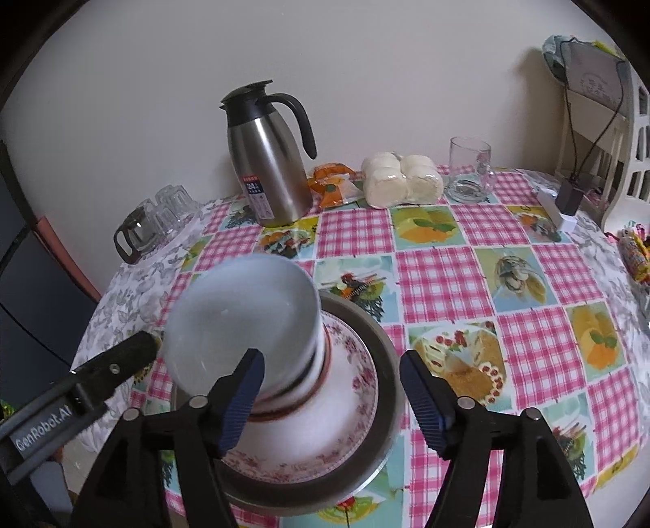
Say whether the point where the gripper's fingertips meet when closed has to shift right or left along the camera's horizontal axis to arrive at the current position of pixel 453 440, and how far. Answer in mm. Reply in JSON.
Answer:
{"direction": "right", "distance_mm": 36}

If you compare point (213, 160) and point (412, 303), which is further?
point (213, 160)

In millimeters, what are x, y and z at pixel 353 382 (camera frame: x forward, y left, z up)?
(224, -23, -91)

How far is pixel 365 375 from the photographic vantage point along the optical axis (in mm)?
217

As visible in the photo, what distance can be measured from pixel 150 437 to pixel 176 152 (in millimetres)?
740

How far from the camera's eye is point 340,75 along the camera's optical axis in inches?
15.83

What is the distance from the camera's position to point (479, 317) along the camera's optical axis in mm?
270

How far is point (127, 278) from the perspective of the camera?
1.661ft

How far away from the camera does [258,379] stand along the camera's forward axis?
10.2 cm

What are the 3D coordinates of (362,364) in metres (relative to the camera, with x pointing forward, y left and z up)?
(0.223, -0.031, -0.073)

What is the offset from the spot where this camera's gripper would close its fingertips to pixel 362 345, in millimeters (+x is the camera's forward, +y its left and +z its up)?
(98, -29, -19)

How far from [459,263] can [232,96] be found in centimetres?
44.4

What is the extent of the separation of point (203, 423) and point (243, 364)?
34 millimetres

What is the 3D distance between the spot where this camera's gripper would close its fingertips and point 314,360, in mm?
21

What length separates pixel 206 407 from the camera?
0.069 meters

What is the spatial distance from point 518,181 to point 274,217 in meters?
0.561

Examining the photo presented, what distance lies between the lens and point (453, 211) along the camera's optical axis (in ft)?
1.311

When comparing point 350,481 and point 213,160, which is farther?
point 213,160

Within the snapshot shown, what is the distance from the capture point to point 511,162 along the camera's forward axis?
19.30 inches

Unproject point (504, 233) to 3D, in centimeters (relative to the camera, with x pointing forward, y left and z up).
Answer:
(34.1, -29.7, 8.9)

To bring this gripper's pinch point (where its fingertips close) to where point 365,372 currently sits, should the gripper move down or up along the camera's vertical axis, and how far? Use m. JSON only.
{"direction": "down", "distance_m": 0.042}

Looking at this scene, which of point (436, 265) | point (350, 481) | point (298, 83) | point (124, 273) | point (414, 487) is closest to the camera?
point (350, 481)

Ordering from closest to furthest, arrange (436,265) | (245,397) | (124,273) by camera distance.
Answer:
(245,397)
(436,265)
(124,273)

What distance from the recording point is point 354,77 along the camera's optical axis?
1.321ft

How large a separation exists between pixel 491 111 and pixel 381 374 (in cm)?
65.0

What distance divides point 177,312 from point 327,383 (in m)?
0.152

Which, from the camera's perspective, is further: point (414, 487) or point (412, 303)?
point (412, 303)
